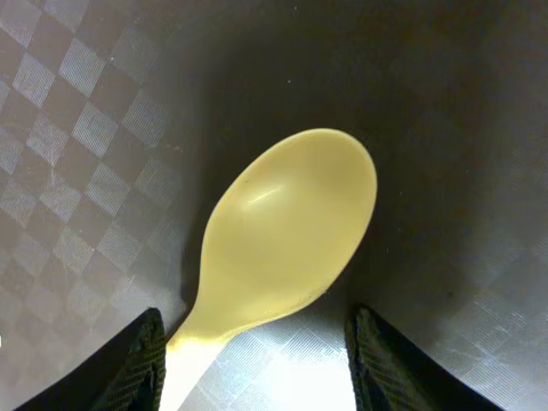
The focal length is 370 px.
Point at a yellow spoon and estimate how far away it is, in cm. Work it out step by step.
Position in the image: (290, 217)
Edge pixels: (208, 224), (294, 311)
Span in pixels = √((294 − 208)² + (311 − 224)²) = 122 px
Actual span ≈ 3.2 cm
Distance from the camera = focal length × actual span / span in pixels = 370 × 3.2 / 122 = 9.7 cm
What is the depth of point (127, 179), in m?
0.108
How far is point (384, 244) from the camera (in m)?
0.091
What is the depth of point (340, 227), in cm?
9.1
